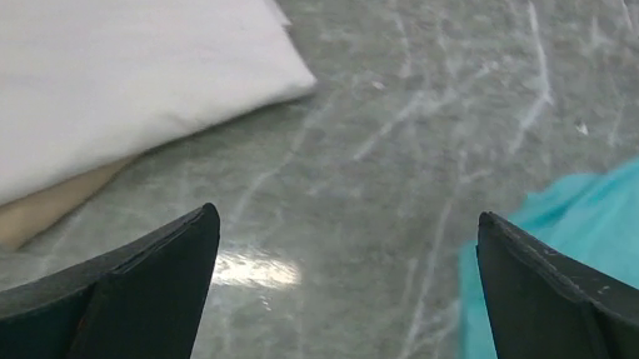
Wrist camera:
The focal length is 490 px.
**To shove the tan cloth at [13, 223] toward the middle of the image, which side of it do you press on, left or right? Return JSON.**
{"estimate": "left"}

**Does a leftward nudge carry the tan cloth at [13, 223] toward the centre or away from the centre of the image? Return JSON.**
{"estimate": "away from the centre"}

